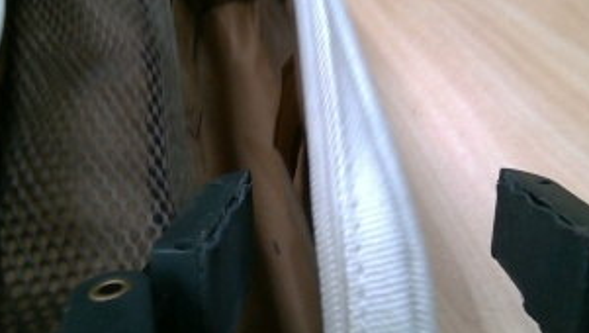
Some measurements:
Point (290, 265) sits 16.1 centimeters from the camera.
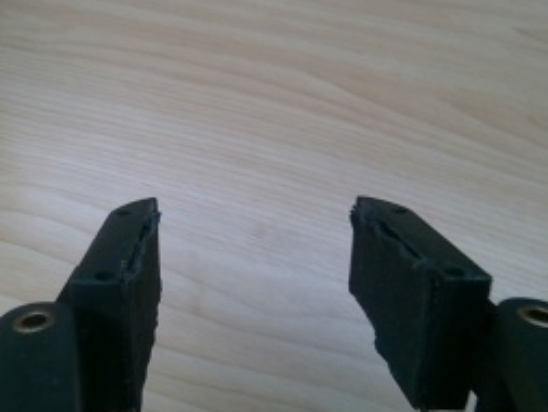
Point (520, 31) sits 23.5 centimeters from the camera.
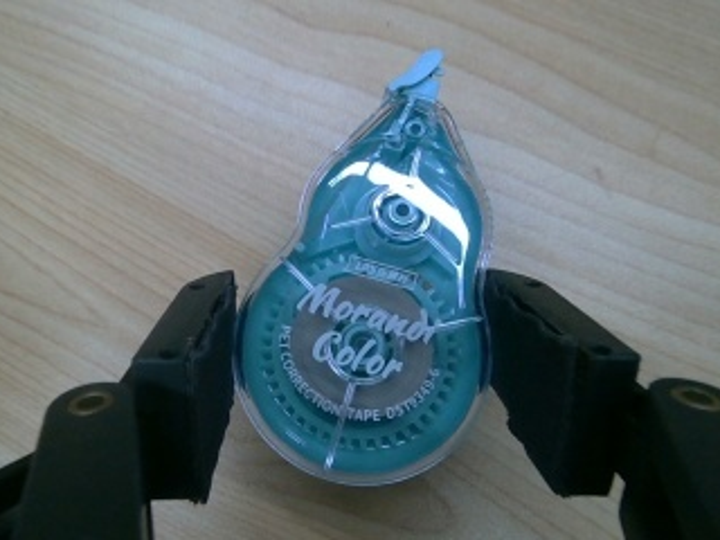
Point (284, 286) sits 8.9 centimeters from the camera.
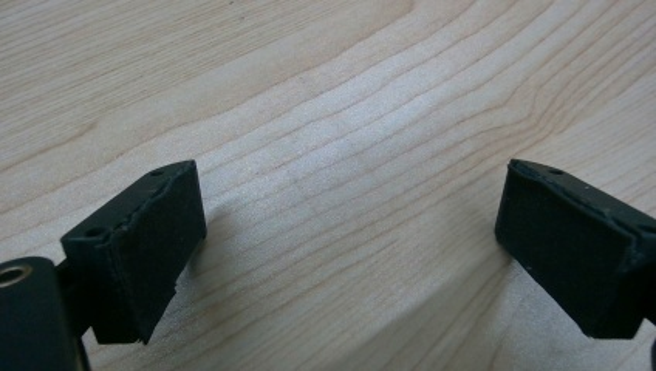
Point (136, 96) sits 12.1 centimeters from the camera.
